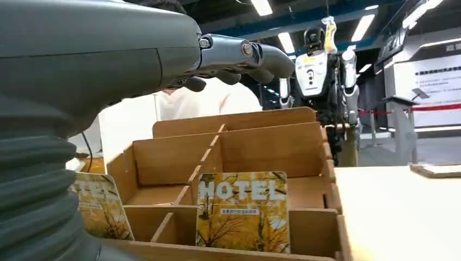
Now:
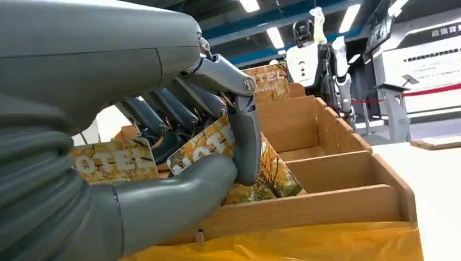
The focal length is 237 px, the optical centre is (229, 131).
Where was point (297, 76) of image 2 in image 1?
[305, 84]
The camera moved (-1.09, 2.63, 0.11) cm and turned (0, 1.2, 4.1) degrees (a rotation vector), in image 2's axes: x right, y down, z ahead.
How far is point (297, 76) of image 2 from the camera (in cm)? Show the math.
Match in image 1: (305, 84)
Lens distortion: small
Without the rotation = (305, 84) rotated by (0, -1.2, -4.1) degrees = (296, 79)
Disparity in y = 79 - 76 = 3 px, too small to triangulate
Depth ≈ 179.6 cm
